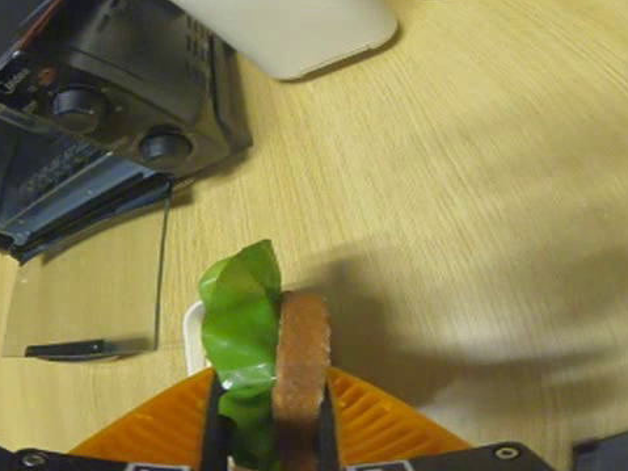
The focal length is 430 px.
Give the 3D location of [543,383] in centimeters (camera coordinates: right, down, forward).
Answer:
(11.4, 8.3, 17.8)

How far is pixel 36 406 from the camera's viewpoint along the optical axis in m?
0.391

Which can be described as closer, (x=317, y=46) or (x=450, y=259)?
(x=450, y=259)

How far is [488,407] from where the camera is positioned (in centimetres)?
18.8

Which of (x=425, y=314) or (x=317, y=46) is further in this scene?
(x=317, y=46)

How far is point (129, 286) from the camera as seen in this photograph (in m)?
0.356

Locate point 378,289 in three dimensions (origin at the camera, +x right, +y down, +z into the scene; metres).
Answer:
(0.037, 0.035, 0.240)

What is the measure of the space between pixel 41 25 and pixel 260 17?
0.154m

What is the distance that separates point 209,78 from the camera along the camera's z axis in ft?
1.063

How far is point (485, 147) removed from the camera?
0.234 meters

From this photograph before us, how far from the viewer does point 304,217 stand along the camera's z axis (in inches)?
11.16

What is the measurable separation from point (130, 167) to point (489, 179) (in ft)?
0.941

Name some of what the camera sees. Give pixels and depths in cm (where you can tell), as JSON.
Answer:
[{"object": "small white dish", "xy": [193, 333]}, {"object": "black toaster oven", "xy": [101, 117], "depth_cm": 23.8}, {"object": "wooden table", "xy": [547, 196], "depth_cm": 20.5}, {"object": "sandwich", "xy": [300, 379], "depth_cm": 11.8}]

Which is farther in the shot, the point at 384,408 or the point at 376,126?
the point at 376,126

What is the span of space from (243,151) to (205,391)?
0.838 ft

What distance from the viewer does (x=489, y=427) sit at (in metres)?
0.184

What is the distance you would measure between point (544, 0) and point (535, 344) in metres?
0.273

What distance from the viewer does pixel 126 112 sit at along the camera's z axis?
0.806 feet
